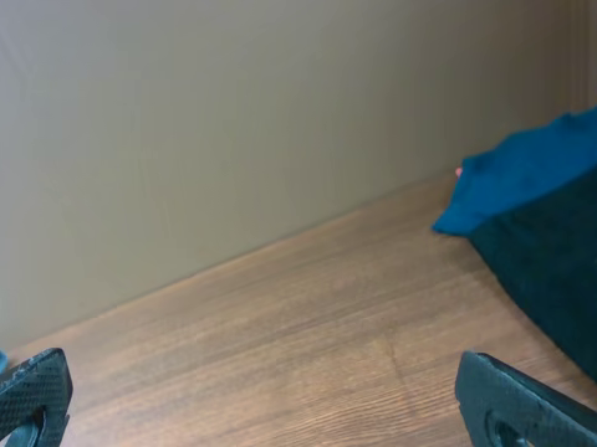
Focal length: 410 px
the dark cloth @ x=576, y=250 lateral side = right
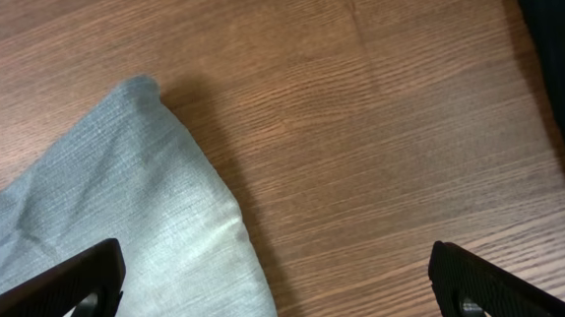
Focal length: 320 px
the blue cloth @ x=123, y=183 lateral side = left
